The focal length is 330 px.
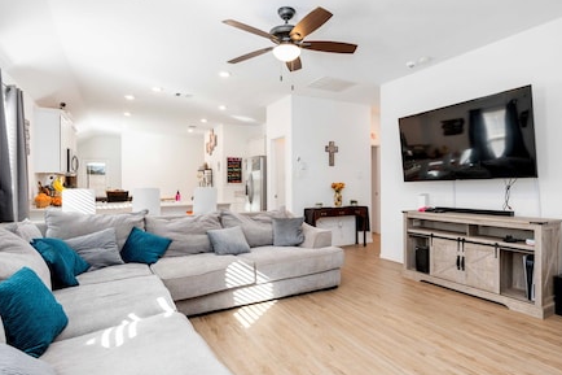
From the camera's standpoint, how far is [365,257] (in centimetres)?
514

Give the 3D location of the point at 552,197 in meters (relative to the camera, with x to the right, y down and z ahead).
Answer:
(2.63, 0.10, 3.10)

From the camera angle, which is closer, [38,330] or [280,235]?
[38,330]

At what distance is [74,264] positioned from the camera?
2.68 m

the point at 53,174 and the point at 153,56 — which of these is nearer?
the point at 153,56

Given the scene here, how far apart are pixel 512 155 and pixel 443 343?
199 centimetres

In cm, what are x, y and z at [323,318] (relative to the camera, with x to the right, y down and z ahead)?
(37, 114, 285)

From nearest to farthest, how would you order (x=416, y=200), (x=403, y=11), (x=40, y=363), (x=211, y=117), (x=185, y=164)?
(x=40, y=363) → (x=403, y=11) → (x=416, y=200) → (x=211, y=117) → (x=185, y=164)

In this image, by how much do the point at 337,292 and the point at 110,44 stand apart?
3757 mm

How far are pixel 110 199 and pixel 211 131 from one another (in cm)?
364

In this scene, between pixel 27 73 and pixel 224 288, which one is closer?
pixel 224 288

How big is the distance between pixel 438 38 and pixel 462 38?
26cm

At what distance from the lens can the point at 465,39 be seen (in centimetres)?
348

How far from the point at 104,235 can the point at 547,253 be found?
156 inches

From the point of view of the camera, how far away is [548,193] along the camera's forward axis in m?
3.13

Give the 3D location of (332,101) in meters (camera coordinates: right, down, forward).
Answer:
(0.94, -1.56, 5.97)

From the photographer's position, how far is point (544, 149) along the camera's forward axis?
3160mm

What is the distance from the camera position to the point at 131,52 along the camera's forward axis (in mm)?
3995

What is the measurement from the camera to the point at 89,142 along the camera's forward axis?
33.4ft

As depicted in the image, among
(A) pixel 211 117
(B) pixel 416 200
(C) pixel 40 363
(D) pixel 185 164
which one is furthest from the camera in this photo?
(D) pixel 185 164

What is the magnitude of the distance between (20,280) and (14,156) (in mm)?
2866

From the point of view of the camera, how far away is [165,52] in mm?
3957

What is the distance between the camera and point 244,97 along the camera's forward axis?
19.1 feet
